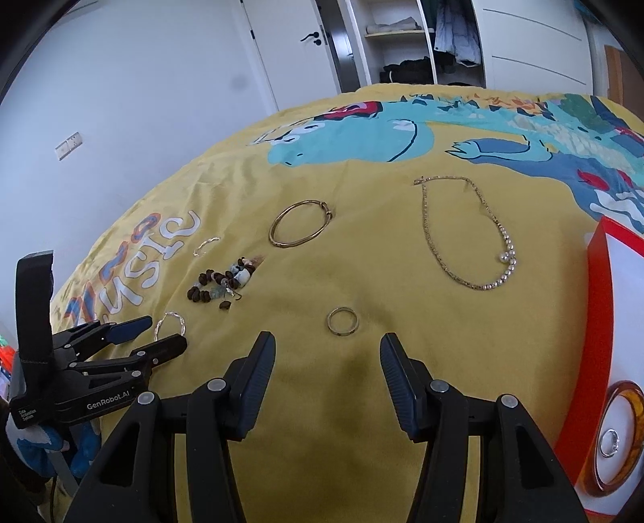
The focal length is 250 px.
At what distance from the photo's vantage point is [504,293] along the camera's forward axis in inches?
5.29

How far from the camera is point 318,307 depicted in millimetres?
170

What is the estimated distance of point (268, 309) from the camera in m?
0.18

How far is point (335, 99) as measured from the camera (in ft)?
2.64

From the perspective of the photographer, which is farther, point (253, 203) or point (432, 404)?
point (253, 203)

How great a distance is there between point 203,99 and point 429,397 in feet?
6.87

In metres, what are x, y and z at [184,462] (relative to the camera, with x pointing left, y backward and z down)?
(0.089, -0.101, 0.116)

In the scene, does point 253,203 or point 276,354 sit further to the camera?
point 253,203

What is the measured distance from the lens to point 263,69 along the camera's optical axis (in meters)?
1.61

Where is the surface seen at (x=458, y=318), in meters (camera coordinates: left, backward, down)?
(-0.079, -0.135, 0.027)

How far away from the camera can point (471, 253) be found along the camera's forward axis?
0.542 ft

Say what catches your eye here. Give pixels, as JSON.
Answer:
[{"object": "chain necklace", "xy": [462, 279]}, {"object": "red tray", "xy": [595, 274]}, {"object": "small gold ring", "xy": [328, 320]}, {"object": "amber bangle", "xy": [632, 398]}]

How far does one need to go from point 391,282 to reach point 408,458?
0.11 m

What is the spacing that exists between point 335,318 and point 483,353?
9.5 cm

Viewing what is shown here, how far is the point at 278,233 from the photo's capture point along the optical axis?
24.6 centimetres

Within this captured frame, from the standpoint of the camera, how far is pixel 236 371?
86mm

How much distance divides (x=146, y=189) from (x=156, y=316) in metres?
1.49

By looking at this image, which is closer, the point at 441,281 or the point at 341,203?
the point at 441,281
